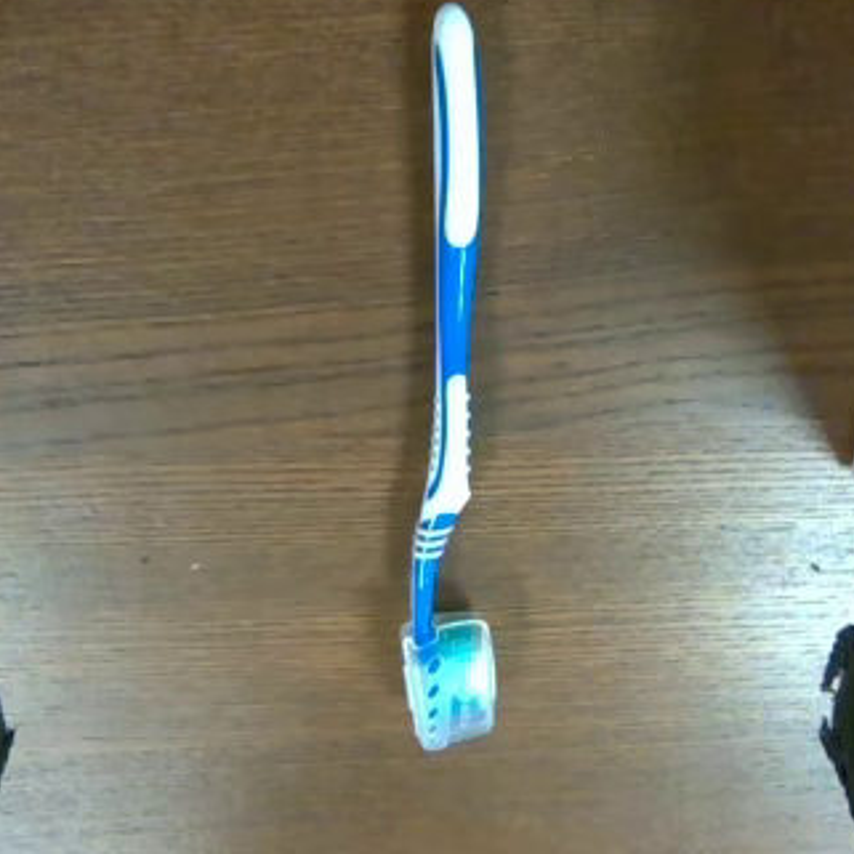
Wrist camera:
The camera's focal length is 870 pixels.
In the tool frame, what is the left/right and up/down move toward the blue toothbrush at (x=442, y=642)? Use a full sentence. The sideways and vertical offset from the gripper's axis to the blue toothbrush at (x=442, y=642) is 5 millimeters to the right and 95 millimeters down.
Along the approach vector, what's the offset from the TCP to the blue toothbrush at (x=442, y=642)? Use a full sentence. To be level with the blue toothbrush at (x=442, y=642), the gripper must still advance 107 millimeters.
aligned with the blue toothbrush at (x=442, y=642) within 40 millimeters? nope
